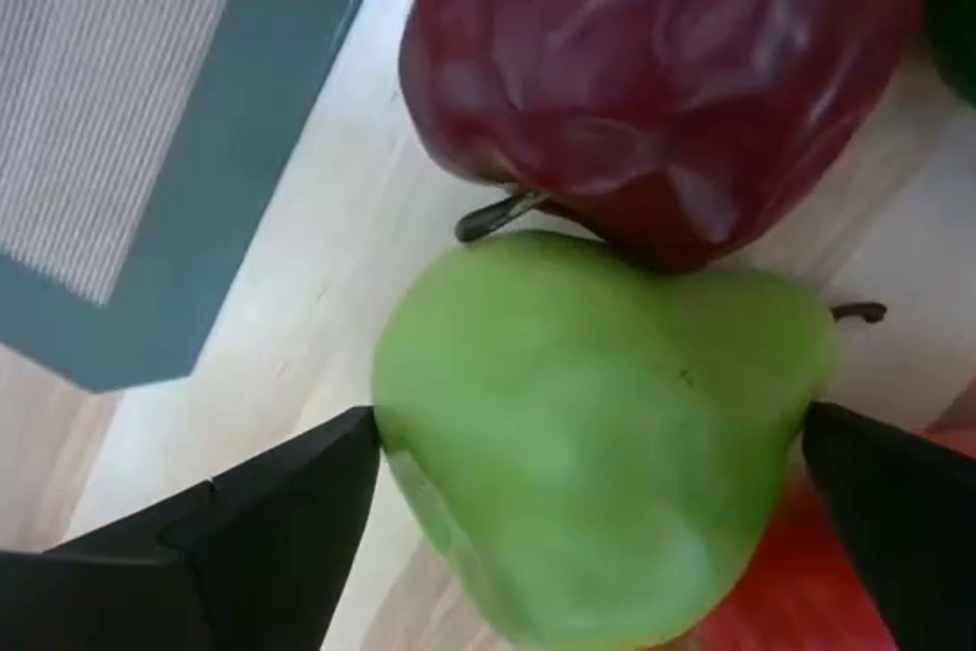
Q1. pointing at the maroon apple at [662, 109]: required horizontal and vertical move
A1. You'd go 0.5 centimeters right and 5.6 centimeters up.

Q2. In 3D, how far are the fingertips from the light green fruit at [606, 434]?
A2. I estimate 2.7 centimeters.

